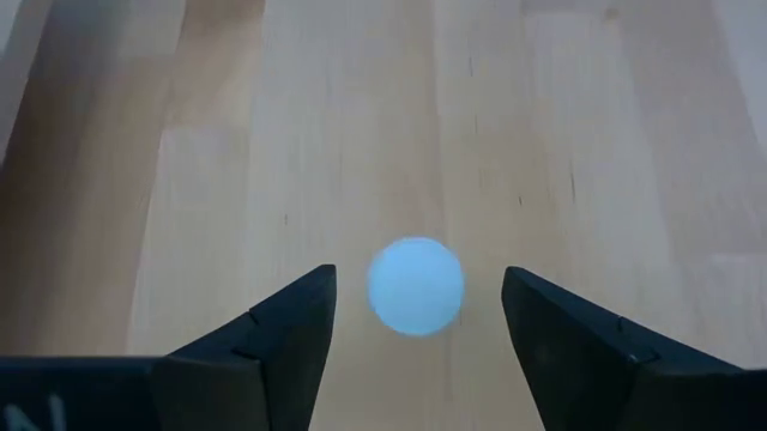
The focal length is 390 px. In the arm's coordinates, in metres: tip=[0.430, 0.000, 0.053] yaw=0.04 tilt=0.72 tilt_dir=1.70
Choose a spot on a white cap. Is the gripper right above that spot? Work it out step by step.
White cap: at (414, 286)
Going straight down, the gripper lands at: (422, 286)
Offset right in the picture ≈ -0.002 m
Offset up in the picture ≈ -0.002 m
Picture right, in the arm's axes = (cos(yaw), sin(yaw)) = (cos(0.04), sin(0.04)) = (0.999, 0.040)
Picture up, in the arm's axes = (-sin(yaw), cos(yaw)) = (-0.040, 0.999)
Move = offset right × picture right + offset up × picture up = -0.002 × (0.999, 0.040) + (-0.002) × (-0.040, 0.999) = (-0.002, -0.002) m
Target = tip + move = (0.430, 0.000) + (-0.002, -0.002) = (0.428, -0.002) m
Length of the move = √((-0.002)² + (-0.002)²) = 0.003 m
Lined up (within 0.02 m)? 0.003 < 0.02, so yes
